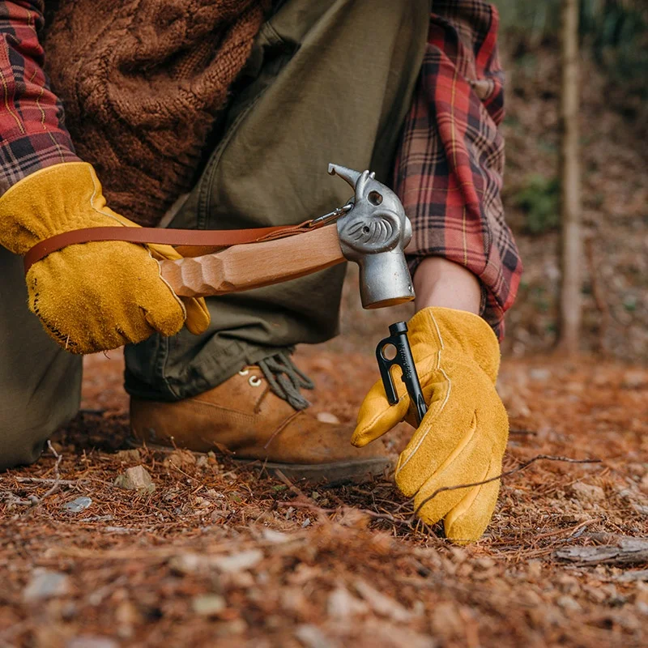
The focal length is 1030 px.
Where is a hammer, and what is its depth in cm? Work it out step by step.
Position in the image: (317, 249)
Opposite edges: (166, 281), (409, 232)
Apparent size = √((409 − 166)² + (281 − 232)²) = 248 px
Real size ≈ 21.9 cm
Depth = focal length × real size ÷ apparent size = 1030 × 21.9 ÷ 248 = 91.0 cm
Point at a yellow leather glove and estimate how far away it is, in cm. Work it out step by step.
Position in the image: (447, 422)
Opposite edges: (444, 309), (450, 539)
Apparent size = √((450 − 444)² + (539 − 309)²) = 230 px
Real size ≈ 20.3 cm
Depth = focal length × real size ÷ apparent size = 1030 × 20.3 ÷ 230 = 90.9 cm
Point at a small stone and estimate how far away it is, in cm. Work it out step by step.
Position in the image: (381, 603)
Opposite edges: (353, 583), (409, 620)
Apparent size = √((409 − 353)² + (620 − 583)²) = 67 px
Real size ≈ 4.4 cm
Depth = focal length × real size ÷ apparent size = 1030 × 4.4 ÷ 67 = 67.6 cm
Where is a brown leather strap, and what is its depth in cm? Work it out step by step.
Position in the image: (164, 237)
Opposite edges: (26, 254), (322, 223)
Apparent size = √((322 − 26)² + (254 − 223)²) = 298 px
Real size ≈ 26.8 cm
Depth = focal length × real size ÷ apparent size = 1030 × 26.8 ÷ 298 = 92.6 cm
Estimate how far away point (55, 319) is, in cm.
92.6
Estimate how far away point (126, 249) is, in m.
0.914
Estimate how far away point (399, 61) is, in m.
1.121
